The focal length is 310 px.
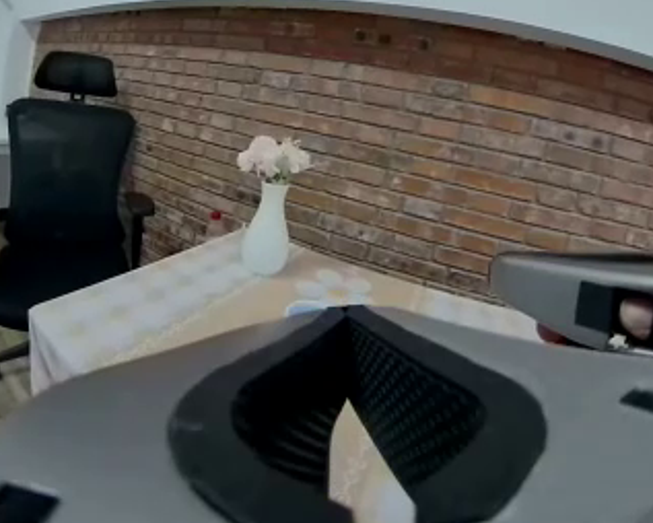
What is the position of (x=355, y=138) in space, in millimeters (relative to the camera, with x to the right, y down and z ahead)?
(85, -356, 861)

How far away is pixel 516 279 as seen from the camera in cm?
12.3

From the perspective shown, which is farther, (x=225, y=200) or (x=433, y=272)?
(x=225, y=200)

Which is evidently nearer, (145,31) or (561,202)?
(561,202)

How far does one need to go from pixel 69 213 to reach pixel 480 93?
1.534 metres

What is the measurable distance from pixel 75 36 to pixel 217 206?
1422 mm

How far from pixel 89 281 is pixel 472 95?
1.412m

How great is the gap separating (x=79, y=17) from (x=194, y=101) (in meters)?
1.152

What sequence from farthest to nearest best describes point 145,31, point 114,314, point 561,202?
1. point 145,31
2. point 561,202
3. point 114,314

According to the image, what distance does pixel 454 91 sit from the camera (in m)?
0.721

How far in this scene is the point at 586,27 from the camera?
1.459 feet

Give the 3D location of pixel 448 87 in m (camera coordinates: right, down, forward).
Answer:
(0.341, -0.461, 0.722)

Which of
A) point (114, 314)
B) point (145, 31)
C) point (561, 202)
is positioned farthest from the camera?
point (145, 31)

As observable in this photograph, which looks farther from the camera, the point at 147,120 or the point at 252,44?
the point at 147,120

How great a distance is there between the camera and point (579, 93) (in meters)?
0.608

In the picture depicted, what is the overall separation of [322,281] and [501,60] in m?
0.750

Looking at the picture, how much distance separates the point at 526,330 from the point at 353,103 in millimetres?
749

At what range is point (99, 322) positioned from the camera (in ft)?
1.465

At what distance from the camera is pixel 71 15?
1.036 meters

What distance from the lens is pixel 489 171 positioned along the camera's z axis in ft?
2.528

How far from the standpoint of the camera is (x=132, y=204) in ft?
3.096

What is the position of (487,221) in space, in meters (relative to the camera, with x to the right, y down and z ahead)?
(0.451, -0.093, 0.820)

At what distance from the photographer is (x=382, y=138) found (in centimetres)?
83.5
